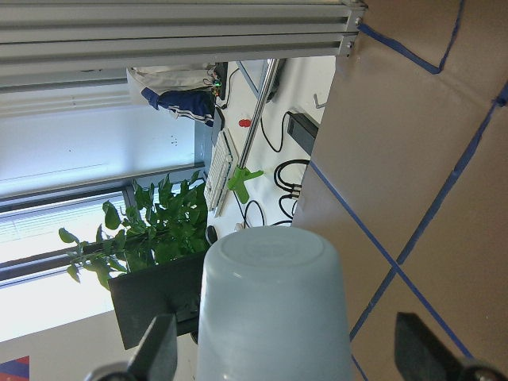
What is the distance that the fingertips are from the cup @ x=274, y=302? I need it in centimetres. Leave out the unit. 2.9
